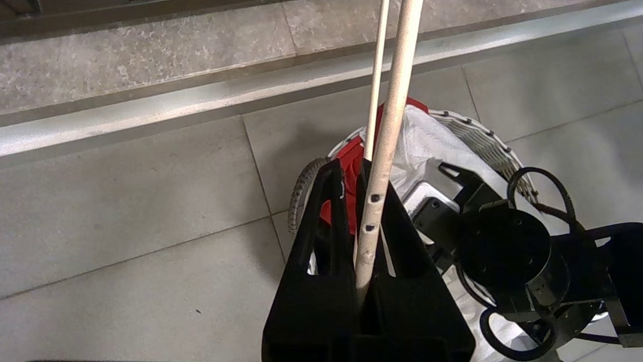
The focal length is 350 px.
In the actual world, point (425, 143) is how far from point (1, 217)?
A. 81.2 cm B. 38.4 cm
A
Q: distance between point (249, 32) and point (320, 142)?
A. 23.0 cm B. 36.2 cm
B
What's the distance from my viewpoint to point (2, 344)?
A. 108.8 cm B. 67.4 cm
B
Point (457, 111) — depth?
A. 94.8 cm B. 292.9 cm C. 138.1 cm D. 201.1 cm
A
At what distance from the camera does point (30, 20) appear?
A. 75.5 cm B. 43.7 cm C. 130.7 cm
B
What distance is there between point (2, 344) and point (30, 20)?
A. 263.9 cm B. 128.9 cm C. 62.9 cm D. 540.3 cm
C
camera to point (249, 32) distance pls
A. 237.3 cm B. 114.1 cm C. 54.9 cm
C
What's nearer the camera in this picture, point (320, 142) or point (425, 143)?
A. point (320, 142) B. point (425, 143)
B
